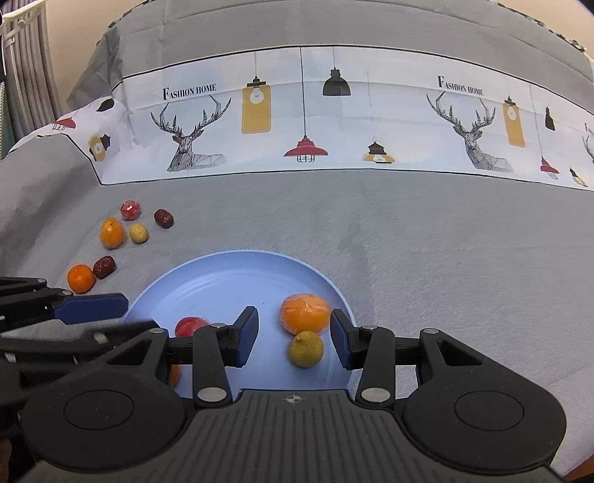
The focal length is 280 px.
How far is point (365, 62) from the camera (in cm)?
47.3
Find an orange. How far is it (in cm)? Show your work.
Location: (302, 311)
Edge pixels: (305, 294), (305, 330)
Span in the image = 330 - 294 = 36 px
Real span ≈ 2.9 cm
Distance = focal length * real span / span in the image = 280 * 2.9 / 36 = 22.6 cm
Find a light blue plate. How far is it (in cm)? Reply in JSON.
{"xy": [213, 287], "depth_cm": 26.3}
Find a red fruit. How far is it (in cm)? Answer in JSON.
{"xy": [186, 326], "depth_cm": 20.2}
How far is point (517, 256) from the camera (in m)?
0.274
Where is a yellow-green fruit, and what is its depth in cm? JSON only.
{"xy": [306, 347], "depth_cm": 19.2}
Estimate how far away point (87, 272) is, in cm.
26.5
